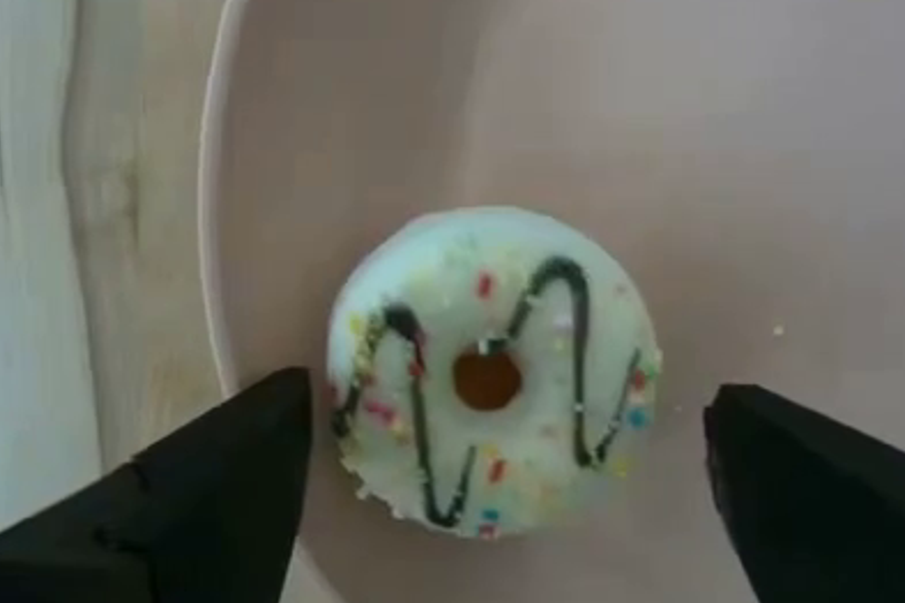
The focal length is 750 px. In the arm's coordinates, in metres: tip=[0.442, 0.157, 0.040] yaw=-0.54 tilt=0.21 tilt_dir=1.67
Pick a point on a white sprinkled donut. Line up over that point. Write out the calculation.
White sprinkled donut: pixel (493, 399)
Spot straight below the gripper: (517, 406)
Error right in the picture ≈ -0.003 m
Error up in the picture ≈ 0.007 m
Picture right, in the arm's axes = (cos(yaw), sin(yaw)) = (cos(-0.54), sin(-0.54)) = (0.858, -0.514)
Picture up, in the arm's axes = (-sin(yaw), cos(yaw)) = (0.514, 0.858)
Move = error right × picture right + error up × picture up = -0.003 × (0.858, -0.514) + 0.007 × (0.514, 0.858) = (0.001, 0.008) m
Goal = tip + move = (0.442, 0.157) + (0.001, 0.008) = (0.443, 0.165) m
Distance to move = √(0.001² + 0.008²) = 0.008 m
Lined up before moving (within 0.02 m)? 0.008 < 0.02, so yes
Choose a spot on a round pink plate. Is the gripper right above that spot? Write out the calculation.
Round pink plate: pixel (857, 132)
Spot straight below the gripper: (517, 406)
Error right in the picture ≈ 0.045 m
Error up in the picture ≈ 0.039 m
Picture right, in the arm's axes = (cos(yaw), sin(yaw)) = (cos(-0.54), sin(-0.54)) = (0.858, -0.514)
Picture up, in the arm's axes = (-sin(yaw), cos(yaw)) = (0.514, 0.858)
Move = error right × picture right + error up × picture up = 0.045 × (0.858, -0.514) + 0.039 × (0.514, 0.858) = (0.059, 0.010) m
Goal = tip + move = (0.442, 0.157) + (0.059, 0.010) = (0.501, 0.167) m
Distance to move = √(0.059² + 0.010²) = 0.060 m
Lined up (within 0.02 m)? 0.060 ≥ 0.02, so no
